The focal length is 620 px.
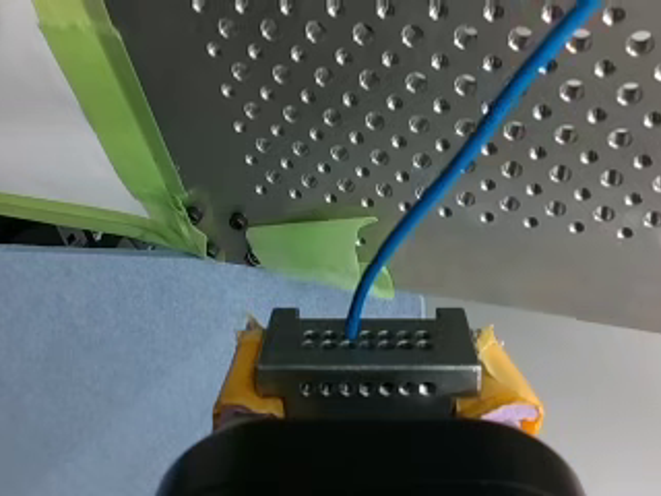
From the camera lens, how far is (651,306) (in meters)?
0.302

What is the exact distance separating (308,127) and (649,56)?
0.472ft

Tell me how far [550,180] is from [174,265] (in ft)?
0.815

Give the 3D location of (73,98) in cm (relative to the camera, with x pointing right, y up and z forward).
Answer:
(-13.4, 7.8, 33.4)

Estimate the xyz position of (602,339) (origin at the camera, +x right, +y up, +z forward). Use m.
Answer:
(0.166, -0.056, 0.374)

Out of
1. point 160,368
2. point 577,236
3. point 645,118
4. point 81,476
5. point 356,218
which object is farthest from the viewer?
point 81,476

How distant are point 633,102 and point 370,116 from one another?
10.7 cm

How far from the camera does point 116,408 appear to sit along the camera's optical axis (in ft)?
1.729

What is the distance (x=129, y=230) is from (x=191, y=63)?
0.542ft

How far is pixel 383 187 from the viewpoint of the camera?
0.309m

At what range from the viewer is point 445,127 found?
10.45 inches

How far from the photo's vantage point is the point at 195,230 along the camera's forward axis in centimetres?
37.5

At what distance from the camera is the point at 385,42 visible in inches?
9.70

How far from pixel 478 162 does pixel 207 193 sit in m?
0.157

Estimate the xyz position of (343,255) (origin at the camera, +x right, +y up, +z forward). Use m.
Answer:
(0.007, -0.004, 0.327)

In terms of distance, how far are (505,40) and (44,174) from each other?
0.302 metres

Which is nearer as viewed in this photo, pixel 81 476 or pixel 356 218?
pixel 356 218

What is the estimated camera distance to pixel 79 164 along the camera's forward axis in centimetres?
38.0

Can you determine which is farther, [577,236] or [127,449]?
[127,449]

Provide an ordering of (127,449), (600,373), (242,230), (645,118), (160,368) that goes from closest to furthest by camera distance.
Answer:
(645,118) < (242,230) < (600,373) < (160,368) < (127,449)

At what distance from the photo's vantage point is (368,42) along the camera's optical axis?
0.818 feet

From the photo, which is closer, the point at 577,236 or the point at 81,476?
the point at 577,236

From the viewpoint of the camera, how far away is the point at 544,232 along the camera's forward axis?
0.950 feet
